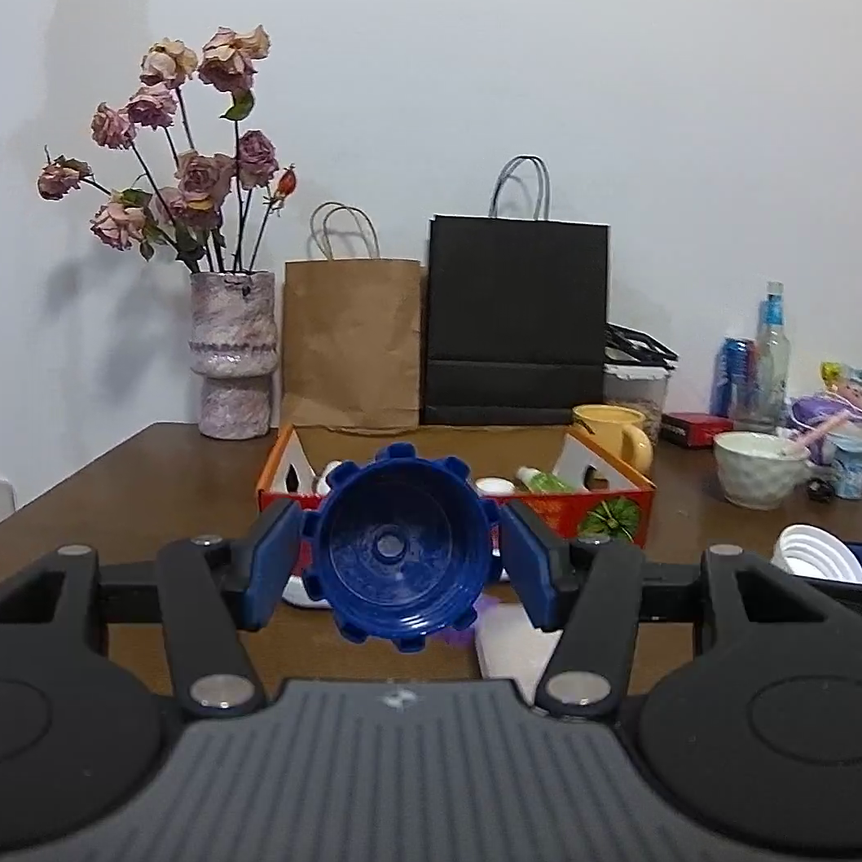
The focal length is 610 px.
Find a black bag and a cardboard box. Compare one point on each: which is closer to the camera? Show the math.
Black bag: at (516, 300), depth ≈ 83.0 cm
Cardboard box: at (494, 450), depth ≈ 69.9 cm
Comparison: 69.9 < 83.0
Closer: cardboard box
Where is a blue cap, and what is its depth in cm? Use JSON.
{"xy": [398, 534], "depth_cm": 15.5}
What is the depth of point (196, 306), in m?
0.832
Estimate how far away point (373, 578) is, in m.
0.151
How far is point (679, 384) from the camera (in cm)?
95.4
